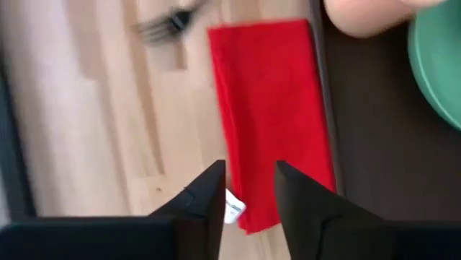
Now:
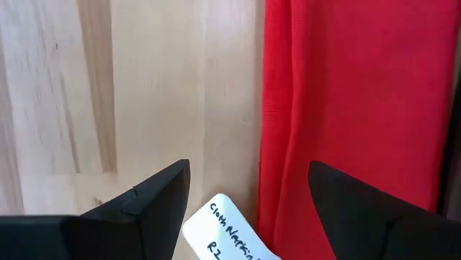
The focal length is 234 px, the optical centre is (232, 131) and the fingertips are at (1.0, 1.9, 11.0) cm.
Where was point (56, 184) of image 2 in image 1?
[139, 182]
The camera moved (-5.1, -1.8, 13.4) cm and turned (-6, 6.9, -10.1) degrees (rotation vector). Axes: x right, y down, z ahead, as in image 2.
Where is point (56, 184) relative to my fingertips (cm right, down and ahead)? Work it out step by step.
In image 1: (139, 182)
Lens distortion: too large to triangulate
Depth ≈ 11.7 cm
Right of the camera = (x − centre x) × depth / focal length = (56 − 232) × 11.7 / 234 = -8.8 cm
Down from the camera = (y − centre y) × depth / focal length = (184 − 131) × 11.7 / 234 = 2.6 cm
Offset = (right, down, depth) − fingertips = (-8.8, 2.6, 11.7) − (1.0, 1.9, 11.0) = (-9.8, 0.7, 0.7) cm
Is that point where the fingertips would close? no
